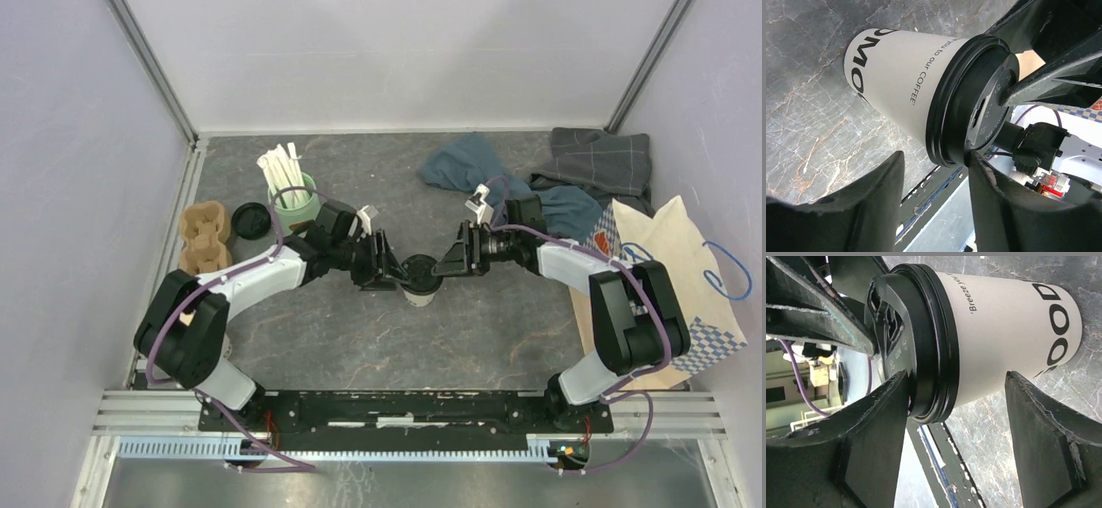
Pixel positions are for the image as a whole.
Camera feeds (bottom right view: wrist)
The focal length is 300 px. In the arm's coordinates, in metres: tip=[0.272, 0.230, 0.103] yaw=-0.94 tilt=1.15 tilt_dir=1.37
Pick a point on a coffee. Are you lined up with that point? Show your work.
Coffee: at (1001, 335)
Going straight down, the gripper lands at: (1044, 362)
Gap right in the picture ≈ 0.009 m, after correcting for the viewing angle (in raw pixels, the point is left of the landing spot)
Gap up in the picture ≈ 0.021 m
Picture right, in the arm's axes = (cos(yaw), sin(yaw)) = (cos(-0.94), sin(-0.94)) = (0.590, -0.808)
Picture up, in the arm's axes = (-sin(yaw), cos(yaw)) = (0.808, 0.590)
Move = gap right × picture right + gap up × picture up = 0.009 × (0.590, -0.808) + 0.021 × (0.808, 0.590) = (0.022, 0.005) m
Goal = tip + move = (0.272, 0.230) + (0.022, 0.005) = (0.294, 0.235) m
Length of the move = √(0.022² + 0.005²) = 0.023 m
Lined up (within 0.02 m)? 0.023 ≥ 0.02, so no
